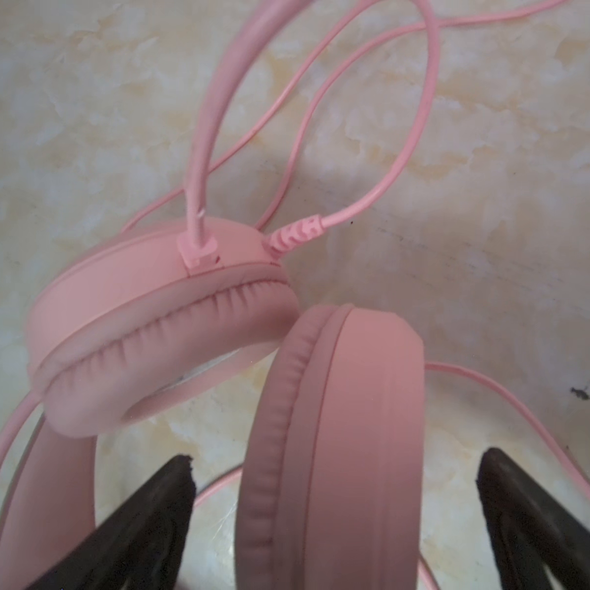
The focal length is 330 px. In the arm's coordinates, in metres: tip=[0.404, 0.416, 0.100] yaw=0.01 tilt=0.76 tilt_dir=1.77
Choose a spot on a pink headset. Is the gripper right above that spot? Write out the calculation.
Pink headset: at (173, 306)
Going straight down, the gripper lands at: (331, 468)
Offset right in the picture ≈ -0.050 m
Offset up in the picture ≈ 0.044 m
Picture right, in the arm's axes = (cos(yaw), sin(yaw)) = (cos(0.01), sin(0.01)) = (1.000, 0.010)
Picture up, in the arm's axes = (-sin(yaw), cos(yaw)) = (-0.010, 1.000)
Move = offset right × picture right + offset up × picture up = -0.050 × (1.000, 0.010) + 0.044 × (-0.010, 1.000) = (-0.050, 0.043) m
Target = tip + move = (0.404, 0.416) + (-0.050, 0.043) = (0.354, 0.459) m
Length of the move = √((-0.050)² + 0.043²) = 0.066 m
Lined up (within 0.02 m)? 0.066 ≥ 0.02, so no
